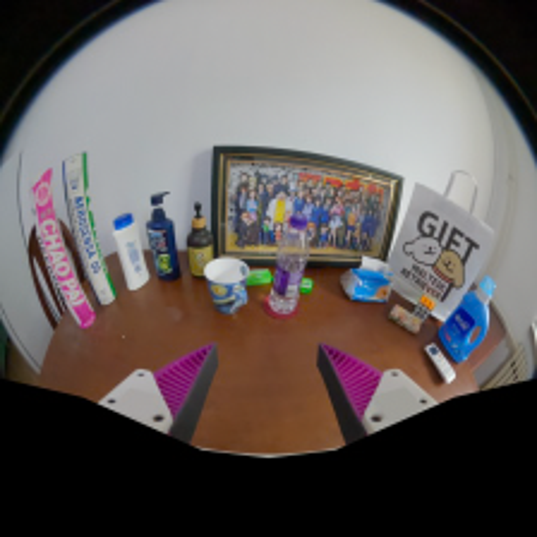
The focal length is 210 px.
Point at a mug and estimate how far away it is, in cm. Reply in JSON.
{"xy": [228, 284], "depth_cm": 39.4}
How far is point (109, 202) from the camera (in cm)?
52.8
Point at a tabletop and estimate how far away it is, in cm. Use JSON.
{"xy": [264, 348], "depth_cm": 40.1}
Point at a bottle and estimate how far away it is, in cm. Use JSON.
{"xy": [288, 272], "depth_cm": 40.7}
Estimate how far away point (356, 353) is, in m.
0.403
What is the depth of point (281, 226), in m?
0.596
